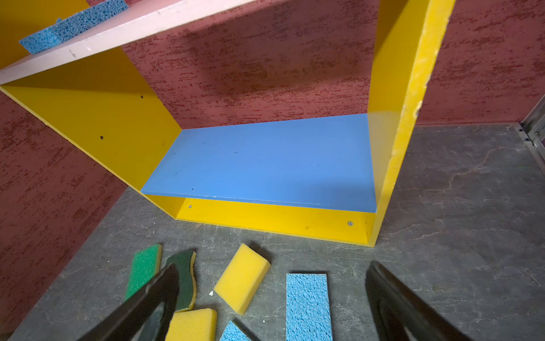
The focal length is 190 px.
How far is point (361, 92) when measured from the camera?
0.508 meters

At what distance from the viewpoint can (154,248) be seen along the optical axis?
1.610 ft

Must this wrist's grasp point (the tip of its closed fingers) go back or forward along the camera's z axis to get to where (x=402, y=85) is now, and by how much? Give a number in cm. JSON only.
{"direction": "forward", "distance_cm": 5.7}

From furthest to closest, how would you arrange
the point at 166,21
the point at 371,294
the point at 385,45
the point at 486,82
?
1. the point at 486,82
2. the point at 385,45
3. the point at 166,21
4. the point at 371,294

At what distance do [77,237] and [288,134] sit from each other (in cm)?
77.9

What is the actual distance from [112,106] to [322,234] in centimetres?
49.8

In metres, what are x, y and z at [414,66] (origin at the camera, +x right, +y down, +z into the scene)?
(0.098, -0.062, 0.128)

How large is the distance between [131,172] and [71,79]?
186mm

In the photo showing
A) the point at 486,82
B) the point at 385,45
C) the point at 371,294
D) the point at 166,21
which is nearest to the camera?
the point at 371,294

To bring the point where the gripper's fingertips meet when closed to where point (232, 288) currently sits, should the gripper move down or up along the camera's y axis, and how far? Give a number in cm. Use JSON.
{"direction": "down", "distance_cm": 16.9}

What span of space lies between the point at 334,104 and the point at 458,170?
315mm

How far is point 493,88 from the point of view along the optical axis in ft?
1.387

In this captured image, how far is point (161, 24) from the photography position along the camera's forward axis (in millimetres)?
148

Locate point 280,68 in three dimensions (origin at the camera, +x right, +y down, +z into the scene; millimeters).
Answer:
(32, -250, 521)

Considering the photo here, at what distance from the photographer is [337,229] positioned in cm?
39.8

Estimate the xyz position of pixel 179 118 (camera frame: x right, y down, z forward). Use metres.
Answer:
(-0.380, -0.192, 0.814)

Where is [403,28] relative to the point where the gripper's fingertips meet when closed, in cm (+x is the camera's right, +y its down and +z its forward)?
(10.5, -15.2, 5.4)

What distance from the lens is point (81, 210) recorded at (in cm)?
64.9

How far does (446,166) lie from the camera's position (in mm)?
422

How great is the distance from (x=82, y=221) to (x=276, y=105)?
2.467ft

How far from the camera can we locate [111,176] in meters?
0.726

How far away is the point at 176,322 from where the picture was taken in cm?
36.5

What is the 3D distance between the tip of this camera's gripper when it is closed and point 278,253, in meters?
0.343

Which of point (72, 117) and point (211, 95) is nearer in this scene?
point (72, 117)

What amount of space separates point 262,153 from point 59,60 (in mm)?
300

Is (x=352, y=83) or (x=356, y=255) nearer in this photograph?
(x=356, y=255)

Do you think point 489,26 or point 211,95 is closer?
point 489,26
